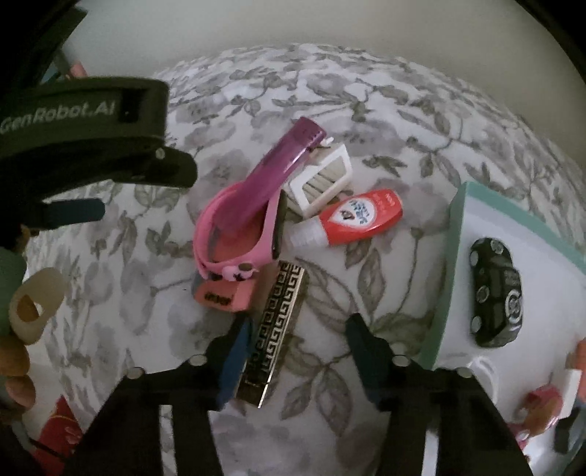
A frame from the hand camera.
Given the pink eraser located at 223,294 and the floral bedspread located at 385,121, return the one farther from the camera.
the floral bedspread
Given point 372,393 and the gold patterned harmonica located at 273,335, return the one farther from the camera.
the gold patterned harmonica located at 273,335
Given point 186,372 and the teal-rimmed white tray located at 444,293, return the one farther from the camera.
the teal-rimmed white tray located at 444,293
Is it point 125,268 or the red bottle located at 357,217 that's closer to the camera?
the red bottle located at 357,217
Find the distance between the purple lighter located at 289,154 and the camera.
10.9 cm
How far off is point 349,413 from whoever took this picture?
10.5 cm
